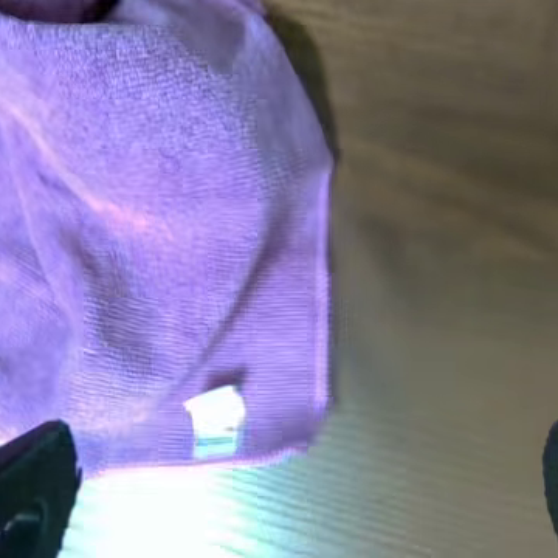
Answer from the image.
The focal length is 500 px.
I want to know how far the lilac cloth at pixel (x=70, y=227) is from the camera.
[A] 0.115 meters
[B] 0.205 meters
[B]
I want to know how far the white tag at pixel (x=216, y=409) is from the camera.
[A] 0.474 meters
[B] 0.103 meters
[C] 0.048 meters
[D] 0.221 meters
[D]
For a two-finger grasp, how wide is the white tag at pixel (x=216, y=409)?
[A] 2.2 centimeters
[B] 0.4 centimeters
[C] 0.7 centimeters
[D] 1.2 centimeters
[A]
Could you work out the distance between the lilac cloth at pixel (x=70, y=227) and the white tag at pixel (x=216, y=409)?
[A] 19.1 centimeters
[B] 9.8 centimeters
[B]
